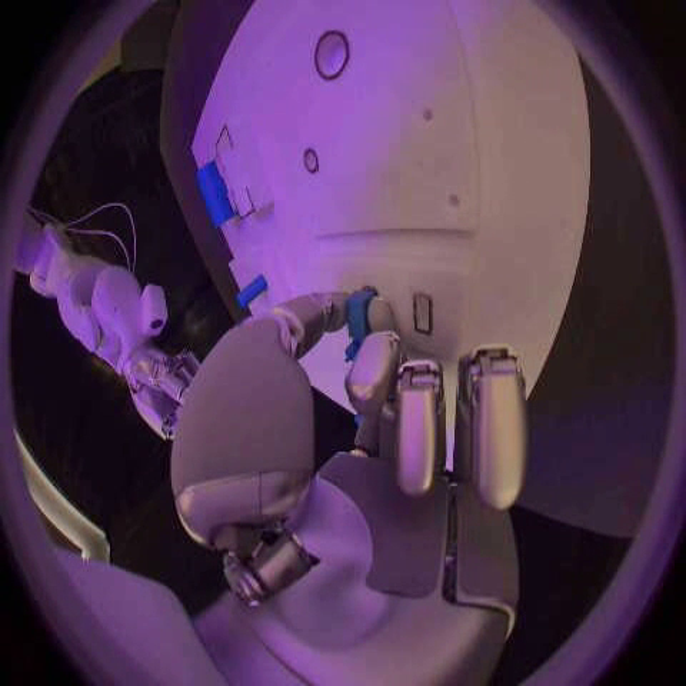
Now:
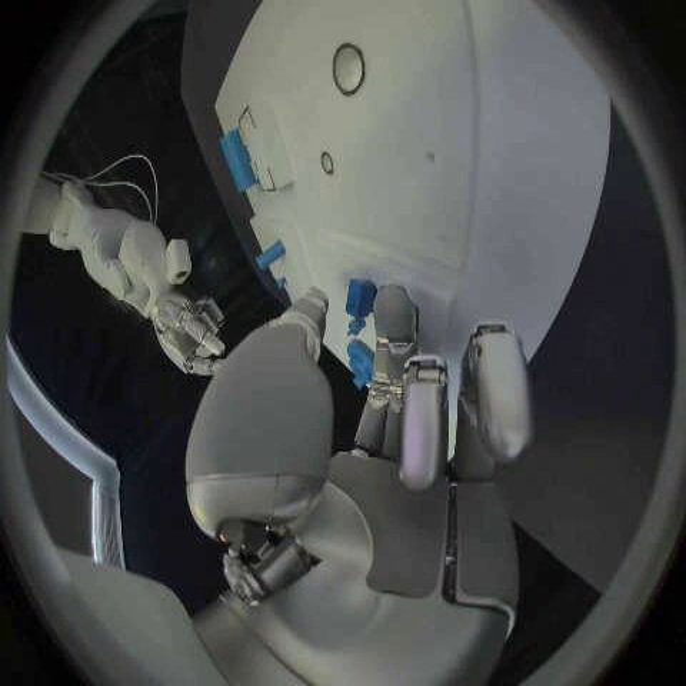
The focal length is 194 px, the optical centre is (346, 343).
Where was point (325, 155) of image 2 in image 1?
[308, 152]
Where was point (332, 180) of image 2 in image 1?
[317, 178]
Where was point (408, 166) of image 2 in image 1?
[402, 132]
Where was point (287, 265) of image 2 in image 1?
[269, 299]
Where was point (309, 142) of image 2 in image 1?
[290, 145]
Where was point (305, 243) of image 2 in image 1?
[288, 269]
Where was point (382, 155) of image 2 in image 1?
[372, 129]
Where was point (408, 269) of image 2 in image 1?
[412, 255]
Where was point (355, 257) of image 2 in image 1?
[347, 265]
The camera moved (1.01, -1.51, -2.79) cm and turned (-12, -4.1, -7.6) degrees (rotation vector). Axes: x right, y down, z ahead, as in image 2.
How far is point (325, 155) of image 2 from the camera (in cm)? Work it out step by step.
Match in image 1: (308, 152)
Lens distortion: too large to triangulate
Depth by eye ≈ 10.2 cm
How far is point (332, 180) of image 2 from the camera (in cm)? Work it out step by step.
Match in image 1: (317, 178)
Lens distortion: too large to triangulate
Depth by eye ≈ 11.2 cm
